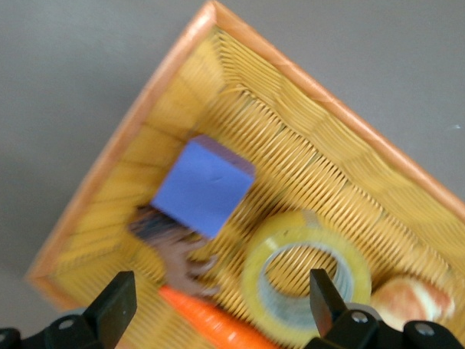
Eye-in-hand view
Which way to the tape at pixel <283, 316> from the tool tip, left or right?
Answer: right
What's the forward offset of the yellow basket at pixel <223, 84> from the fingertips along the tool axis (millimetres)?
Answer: 118 millimetres
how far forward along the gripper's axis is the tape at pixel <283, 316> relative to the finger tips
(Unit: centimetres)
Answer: 9.9 centimetres
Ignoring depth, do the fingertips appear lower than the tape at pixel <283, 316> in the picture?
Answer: no
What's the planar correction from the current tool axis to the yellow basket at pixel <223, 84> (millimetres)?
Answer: left by 6 millimetres, up by 120 millimetres
